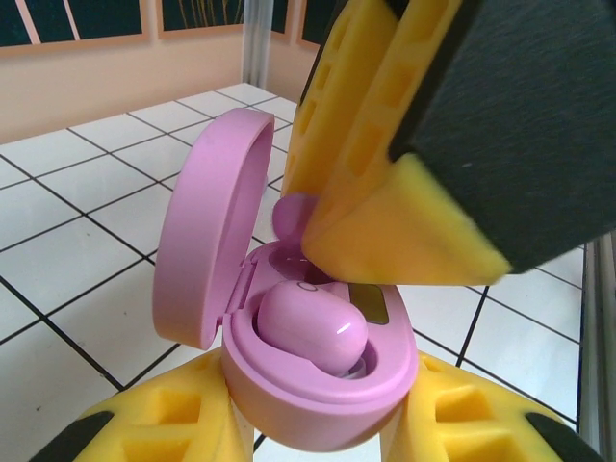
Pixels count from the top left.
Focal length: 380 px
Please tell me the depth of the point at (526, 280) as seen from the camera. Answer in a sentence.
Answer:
The point at (526, 280) sits about 44.8 cm away.
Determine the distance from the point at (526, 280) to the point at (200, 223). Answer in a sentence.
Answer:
I'd say 48.0 cm.
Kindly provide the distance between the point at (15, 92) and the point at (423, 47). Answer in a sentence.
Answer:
It's about 60.8 cm.
